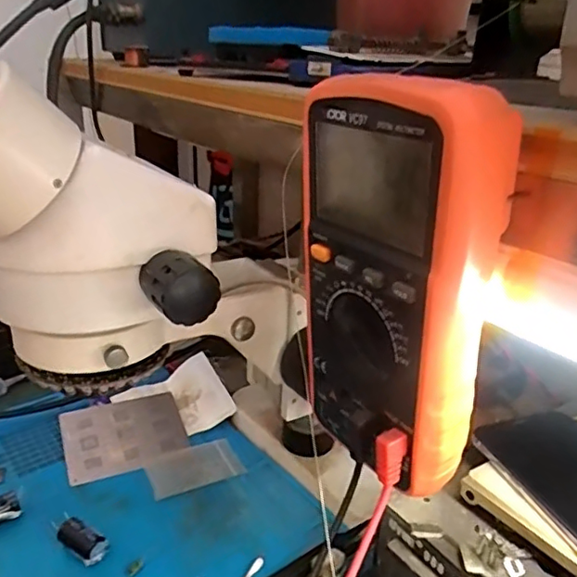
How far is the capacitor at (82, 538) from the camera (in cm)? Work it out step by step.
Opposite edges: (61, 521), (103, 558)
Actual size ≈ 3.8 cm
Size in pixels = √((103 - 61)² + (558 - 521)²) = 56 px
Focal length ≈ 570 px
Depth = focal length · actual size / size in pixels = 570 · 3.8 / 56 = 38.7 cm
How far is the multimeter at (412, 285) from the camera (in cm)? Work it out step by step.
Opposite edges: (450, 78), (398, 487)
Actual size ≈ 18.1 cm
Size in pixels = √((450 - 398)² + (487 - 78)²) = 412 px
Depth = focal length · actual size / size in pixels = 570 · 18.1 / 412 = 25.0 cm
